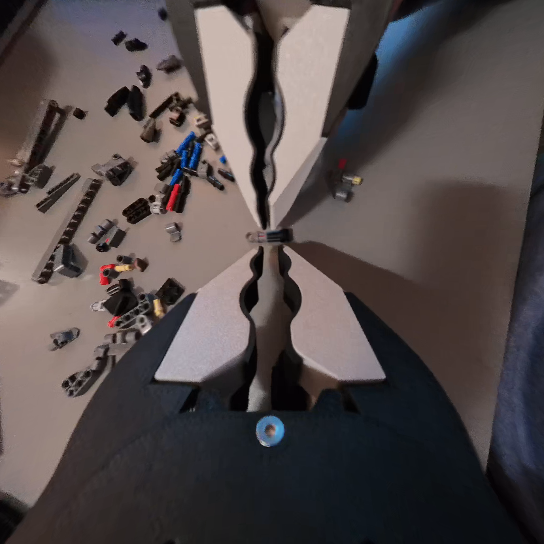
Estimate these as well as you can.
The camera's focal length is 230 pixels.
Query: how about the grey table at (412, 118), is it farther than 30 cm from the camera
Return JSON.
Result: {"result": false}
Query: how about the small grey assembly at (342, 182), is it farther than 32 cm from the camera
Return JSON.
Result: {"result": false}
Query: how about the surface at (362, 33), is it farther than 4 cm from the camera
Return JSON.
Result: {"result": true}
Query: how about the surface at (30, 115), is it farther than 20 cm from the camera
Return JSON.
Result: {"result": true}
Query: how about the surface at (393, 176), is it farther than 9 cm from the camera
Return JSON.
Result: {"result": true}
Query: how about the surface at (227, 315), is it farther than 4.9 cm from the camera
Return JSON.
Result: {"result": true}
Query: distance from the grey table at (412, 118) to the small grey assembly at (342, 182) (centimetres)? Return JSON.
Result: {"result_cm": 7.3}
